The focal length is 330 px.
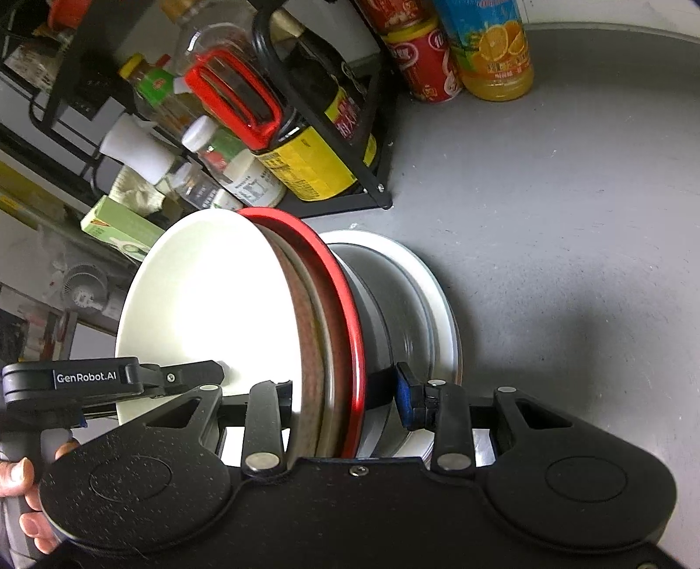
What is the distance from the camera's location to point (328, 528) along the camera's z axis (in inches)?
1.59

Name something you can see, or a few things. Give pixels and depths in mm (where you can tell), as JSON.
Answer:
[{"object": "brown bowl", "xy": [309, 342], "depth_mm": 101}, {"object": "orange juice bottle", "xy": [495, 48], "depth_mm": 214}, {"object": "grey counter", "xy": [547, 219], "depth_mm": 217}, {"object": "white bowl", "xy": [206, 298], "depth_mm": 175}, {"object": "white plate", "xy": [438, 289], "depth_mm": 199}, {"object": "steel bowl", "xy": [390, 307]}]

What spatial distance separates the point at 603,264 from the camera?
184 mm

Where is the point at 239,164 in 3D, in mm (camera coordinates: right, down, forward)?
(-129, -132, 315)

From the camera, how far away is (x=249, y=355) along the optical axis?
0.591 ft

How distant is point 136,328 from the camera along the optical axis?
15.5 centimetres

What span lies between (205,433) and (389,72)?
0.375 meters

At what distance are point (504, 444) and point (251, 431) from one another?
6.2cm

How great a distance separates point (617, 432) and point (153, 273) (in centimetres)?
29.6

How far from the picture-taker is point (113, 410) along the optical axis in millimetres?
132

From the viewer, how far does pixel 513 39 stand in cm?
20.4

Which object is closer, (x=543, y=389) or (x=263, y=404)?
(x=263, y=404)

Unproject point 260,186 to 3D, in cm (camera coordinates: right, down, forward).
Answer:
(-10.9, -11.2, 33.4)

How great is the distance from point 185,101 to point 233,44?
0.477 feet

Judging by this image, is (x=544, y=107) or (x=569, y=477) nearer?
(x=569, y=477)

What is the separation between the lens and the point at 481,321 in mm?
218

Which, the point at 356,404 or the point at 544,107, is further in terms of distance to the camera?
the point at 544,107

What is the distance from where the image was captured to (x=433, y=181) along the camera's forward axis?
280 mm
